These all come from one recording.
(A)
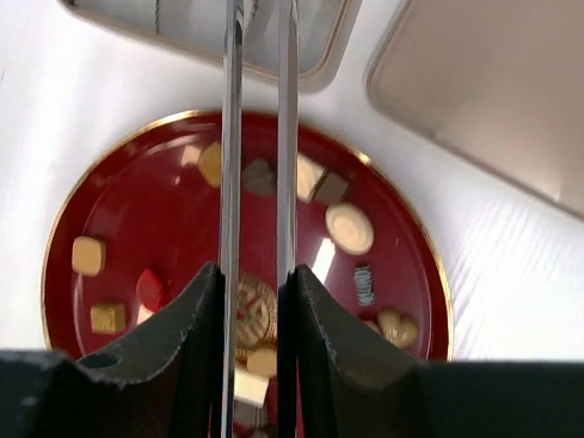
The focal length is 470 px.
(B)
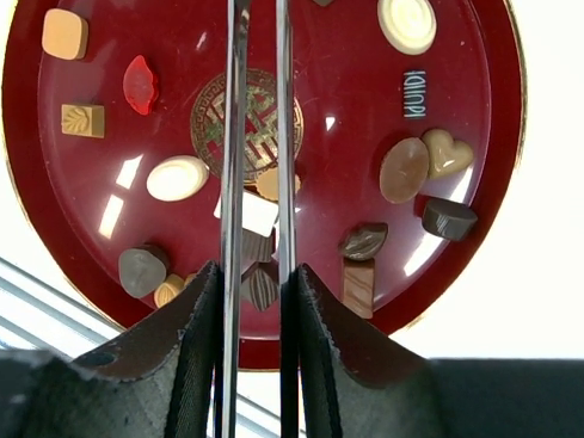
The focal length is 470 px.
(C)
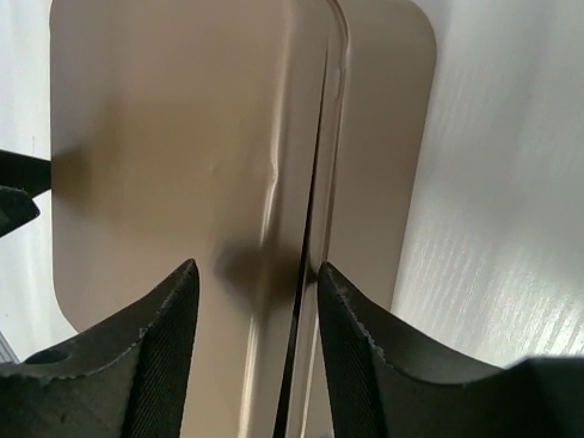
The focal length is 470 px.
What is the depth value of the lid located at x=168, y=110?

16.2 cm, roughly.

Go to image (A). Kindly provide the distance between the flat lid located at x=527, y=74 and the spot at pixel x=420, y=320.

That's roughly 17.2 cm.

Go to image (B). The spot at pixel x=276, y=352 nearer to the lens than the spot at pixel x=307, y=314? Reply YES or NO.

NO

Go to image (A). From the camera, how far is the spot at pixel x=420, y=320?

Approximately 32.6 cm.

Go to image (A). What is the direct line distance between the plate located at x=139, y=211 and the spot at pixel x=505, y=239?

Best guess: 25.9 cm.

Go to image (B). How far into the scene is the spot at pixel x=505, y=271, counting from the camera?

28.7 cm, roughly.

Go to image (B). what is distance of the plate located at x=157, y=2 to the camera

That's 27.1 cm.

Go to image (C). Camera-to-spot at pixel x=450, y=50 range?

I'd say 16.2 cm.

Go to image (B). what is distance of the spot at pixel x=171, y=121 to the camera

The spot at pixel x=171, y=121 sits about 28.6 cm away.

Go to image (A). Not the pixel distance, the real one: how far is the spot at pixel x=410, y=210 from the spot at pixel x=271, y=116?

About 10.6 cm apart.

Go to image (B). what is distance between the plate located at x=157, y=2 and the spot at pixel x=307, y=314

It's about 23.9 cm.

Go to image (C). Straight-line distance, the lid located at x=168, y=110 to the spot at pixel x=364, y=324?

roughly 10.6 cm

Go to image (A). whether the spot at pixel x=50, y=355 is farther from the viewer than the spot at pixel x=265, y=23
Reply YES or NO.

NO

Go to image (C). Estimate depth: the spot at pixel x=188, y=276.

It's roughly 12.6 cm from the lens.

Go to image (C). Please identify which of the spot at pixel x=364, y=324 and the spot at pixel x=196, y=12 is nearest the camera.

Going with the spot at pixel x=364, y=324.

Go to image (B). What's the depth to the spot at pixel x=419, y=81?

The camera is 25.9 cm from the spot at pixel x=419, y=81.

